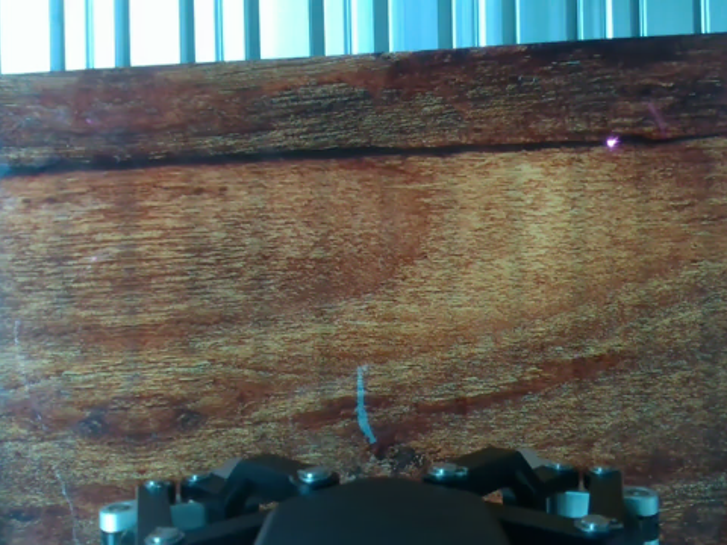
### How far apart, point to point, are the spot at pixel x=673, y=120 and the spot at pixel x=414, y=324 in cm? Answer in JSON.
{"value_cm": 20.5}

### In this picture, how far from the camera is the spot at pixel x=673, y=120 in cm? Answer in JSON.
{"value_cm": 41.8}

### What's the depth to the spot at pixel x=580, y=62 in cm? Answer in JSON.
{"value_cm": 41.9}

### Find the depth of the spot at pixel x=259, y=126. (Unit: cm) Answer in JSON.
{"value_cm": 42.5}

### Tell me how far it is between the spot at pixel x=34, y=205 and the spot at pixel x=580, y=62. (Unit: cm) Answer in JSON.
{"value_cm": 34.7}

